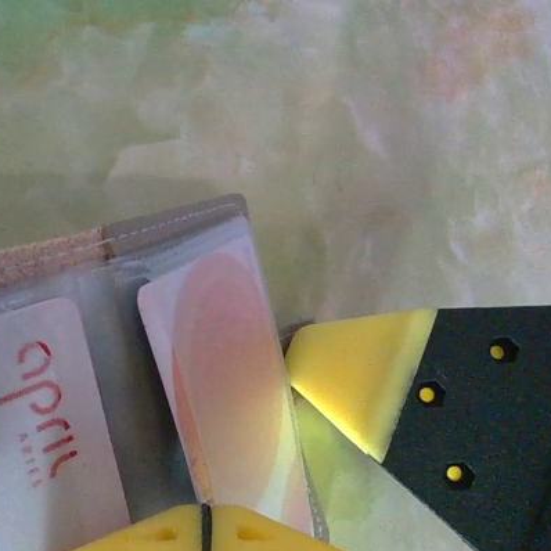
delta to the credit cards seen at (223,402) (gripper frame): Right by 0.3 cm; up by 0.2 cm; forward by 2.6 cm.
